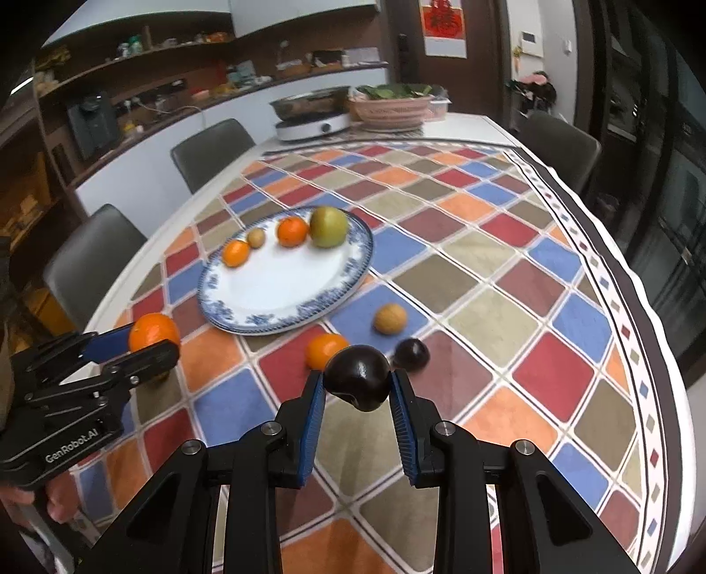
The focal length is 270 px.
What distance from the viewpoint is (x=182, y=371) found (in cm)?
23.0

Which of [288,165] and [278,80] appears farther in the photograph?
[278,80]

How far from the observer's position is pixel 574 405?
15.8cm

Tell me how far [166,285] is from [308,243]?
22.9 cm

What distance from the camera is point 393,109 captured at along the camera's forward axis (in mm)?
573

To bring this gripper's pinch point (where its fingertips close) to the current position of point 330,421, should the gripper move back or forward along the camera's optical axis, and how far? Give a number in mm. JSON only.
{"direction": "forward", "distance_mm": 58}

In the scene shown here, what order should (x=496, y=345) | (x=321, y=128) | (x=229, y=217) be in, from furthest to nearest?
(x=321, y=128)
(x=229, y=217)
(x=496, y=345)

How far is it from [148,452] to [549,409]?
1.162 ft

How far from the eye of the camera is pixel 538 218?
323mm

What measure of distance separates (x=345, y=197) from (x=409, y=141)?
33.9 centimetres

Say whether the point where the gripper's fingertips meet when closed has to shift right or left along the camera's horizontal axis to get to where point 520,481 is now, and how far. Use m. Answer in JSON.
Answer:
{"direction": "right", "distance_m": 0.042}

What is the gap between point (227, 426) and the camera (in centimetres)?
19.0

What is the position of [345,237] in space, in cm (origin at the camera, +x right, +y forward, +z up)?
(-1.3, 30.9, 7.8)

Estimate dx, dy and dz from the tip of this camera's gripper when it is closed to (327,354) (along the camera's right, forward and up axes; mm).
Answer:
(-23, 69, -1)

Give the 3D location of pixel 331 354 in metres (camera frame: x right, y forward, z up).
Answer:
(-0.019, 0.198, -0.037)

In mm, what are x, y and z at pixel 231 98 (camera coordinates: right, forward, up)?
(-759, 1164, 1247)

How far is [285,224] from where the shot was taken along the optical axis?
313 mm

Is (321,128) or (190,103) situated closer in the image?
(321,128)

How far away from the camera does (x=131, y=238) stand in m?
0.645

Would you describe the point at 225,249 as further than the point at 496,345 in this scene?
Yes

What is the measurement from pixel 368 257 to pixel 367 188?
200 millimetres

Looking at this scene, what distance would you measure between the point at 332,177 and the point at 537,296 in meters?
0.401

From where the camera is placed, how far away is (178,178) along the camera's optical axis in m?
0.960

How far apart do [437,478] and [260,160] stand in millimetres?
784

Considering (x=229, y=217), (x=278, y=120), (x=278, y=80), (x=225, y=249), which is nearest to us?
(x=225, y=249)

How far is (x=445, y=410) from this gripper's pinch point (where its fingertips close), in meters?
0.091

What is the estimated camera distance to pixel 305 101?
1.960ft
